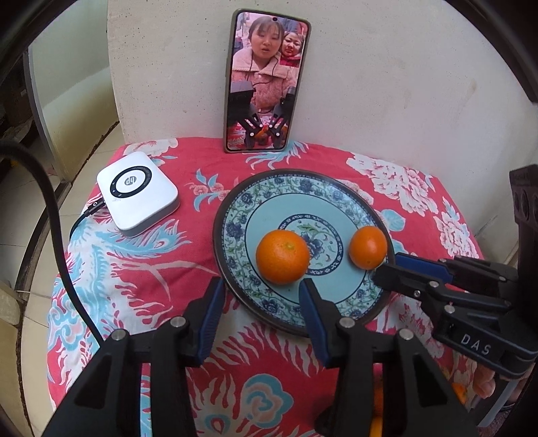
Considering only the image's vertical axis, the way the blue flowered plate @ x=309, y=204 lies from the phone is down.
To get to the spot where the blue flowered plate @ x=309, y=204 is, the bigger orange @ x=282, y=254 should go, by the camera's axes, 3 centimeters to the right, 4 centimeters up and 6 centimeters forward.
the bigger orange @ x=282, y=254 is the destination; in depth from the camera, the phone goes closer
